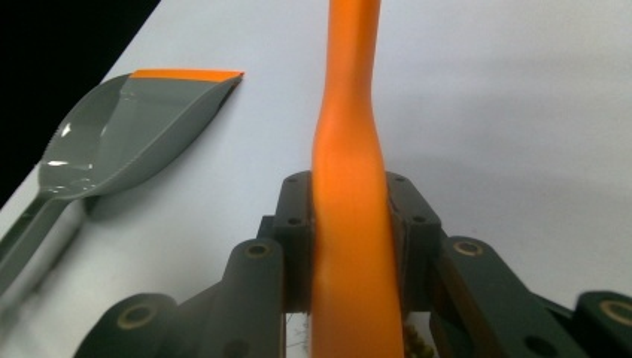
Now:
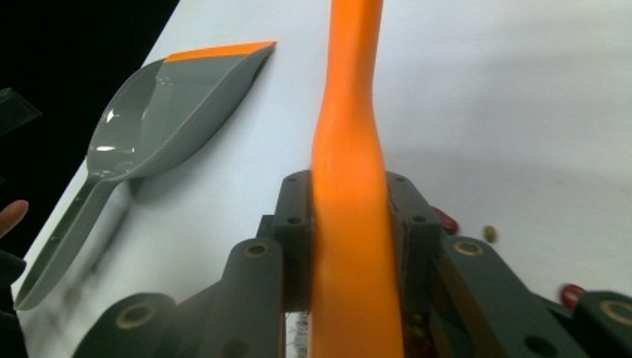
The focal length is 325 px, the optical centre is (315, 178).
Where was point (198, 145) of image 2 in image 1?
[161, 166]
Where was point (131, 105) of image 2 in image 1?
[90, 120]
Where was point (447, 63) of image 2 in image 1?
[394, 111]
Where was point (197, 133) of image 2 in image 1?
[161, 155]
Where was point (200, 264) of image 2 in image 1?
[157, 285]
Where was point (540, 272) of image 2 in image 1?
hidden
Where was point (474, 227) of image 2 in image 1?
hidden
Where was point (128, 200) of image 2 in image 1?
[82, 218]
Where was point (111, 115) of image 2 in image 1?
[67, 129]
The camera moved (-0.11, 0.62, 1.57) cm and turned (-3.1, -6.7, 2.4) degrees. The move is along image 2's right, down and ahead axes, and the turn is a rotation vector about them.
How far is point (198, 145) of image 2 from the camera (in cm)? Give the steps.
In image 1: (161, 166)
Lens distortion: small
With the camera's turn undone = (161, 166) rotated by (3.1, 6.7, -2.4) degrees = (204, 155)
Shift in y = 155 - 145 = 10 px
Pixels from centre = 155 - 178 = -23 px
Depth = (focal length · move down - pixels from centre · move ahead) / shift = (325 · 0.62 - (-23) · 1.57) / 10 = (201.5 - (-36.11)) / 10 = 237.61 / 10 = 23.8 cm
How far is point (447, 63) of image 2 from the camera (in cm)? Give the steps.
In image 1: (394, 111)
Lens distortion: small
With the camera's turn undone = (394, 111) rotated by (3.1, 6.7, -2.4) degrees = (434, 85)
Shift in y = 85 - 63 = 22 px
Pixels from centre = 85 - 178 = -93 px
Depth = (focal length · move down - pixels from centre · move ahead) / shift = (325 · 0.62 - (-93) · 1.57) / 22 = (201.5 - (-146.01)) / 22 = 347.51 / 22 = 15.8 cm
